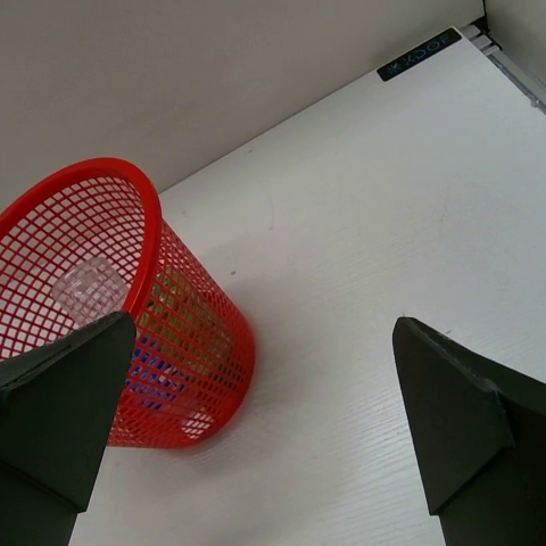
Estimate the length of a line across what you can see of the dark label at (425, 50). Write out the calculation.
Physical size ~ 11.3 cm
Edges: (380, 76), (458, 32)
Size in the image = sqrt((458 - 380)**2 + (76 - 32)**2) = 90 px
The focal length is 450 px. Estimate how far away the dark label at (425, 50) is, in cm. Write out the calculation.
Distance = focal length * physical size / size in the image = 450 * 11.3 / 90 = 56.5 cm
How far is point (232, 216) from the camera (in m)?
0.608
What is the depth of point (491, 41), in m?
0.583
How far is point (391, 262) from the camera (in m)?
0.464
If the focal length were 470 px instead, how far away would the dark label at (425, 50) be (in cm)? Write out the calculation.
Distance = focal length * physical size / size in the image = 470 * 11.3 / 90 = 59.0 cm
